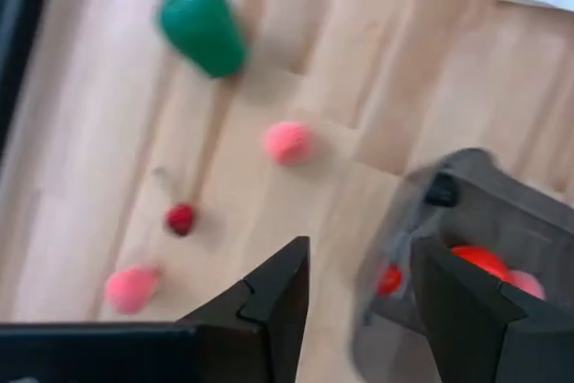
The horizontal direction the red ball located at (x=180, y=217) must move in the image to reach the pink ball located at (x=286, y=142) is right.
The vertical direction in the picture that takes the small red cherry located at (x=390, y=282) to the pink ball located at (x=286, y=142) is up.
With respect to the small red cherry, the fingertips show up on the left side of the frame.
